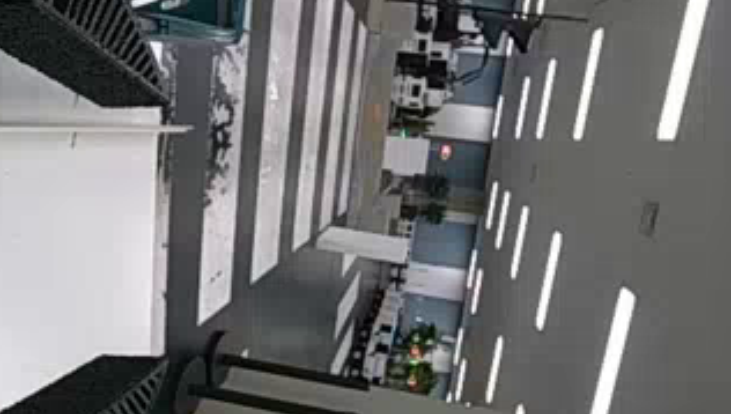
**How long would a straight line from the point at [440, 207] to the point at [244, 308] be? (in m)**
9.95

**Is distance camera to the point at [440, 207] smaller than 8 m? True or false?**
false

**Please tell me the depth of the point at [239, 56] as seen from the camera. (in m)**
2.58

**Estimate how far the point at [239, 56] lies from the point at [204, 373] in the physical scene. (in m)**
1.66

**From the camera's viewpoint, is the point at [352, 403] closer in than the point at [320, 93]? True or false?**
true

**How far away does the point at [204, 373] sit from the point where this was shot? (in m)**
2.56

**Checking: how far is the point at [449, 267] from my camera right now? (in m)**
12.84

